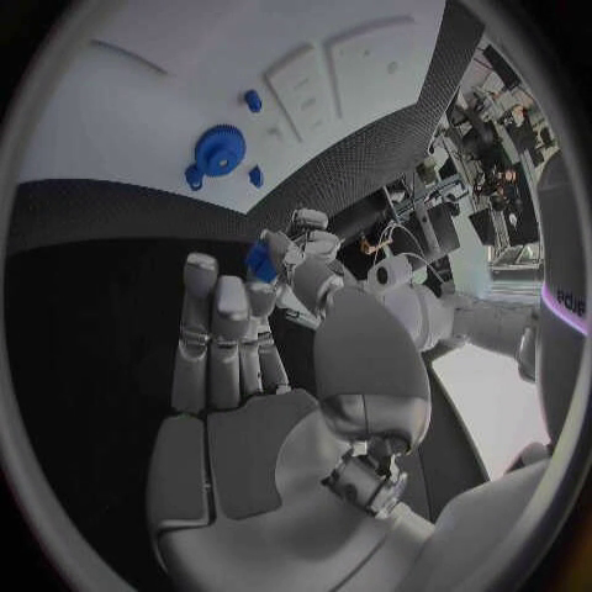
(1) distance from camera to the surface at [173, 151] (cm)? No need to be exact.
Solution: It's 12cm away.
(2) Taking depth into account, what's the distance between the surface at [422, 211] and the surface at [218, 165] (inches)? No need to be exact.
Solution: It comes to 53in.
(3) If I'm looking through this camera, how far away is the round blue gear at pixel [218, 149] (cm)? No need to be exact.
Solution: Looks like 14cm.
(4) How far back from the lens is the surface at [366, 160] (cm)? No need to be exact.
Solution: It's about 33cm away.
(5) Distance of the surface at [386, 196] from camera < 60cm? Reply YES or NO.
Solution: NO
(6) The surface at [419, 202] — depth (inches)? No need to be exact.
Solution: Roughly 36in from the viewpoint.
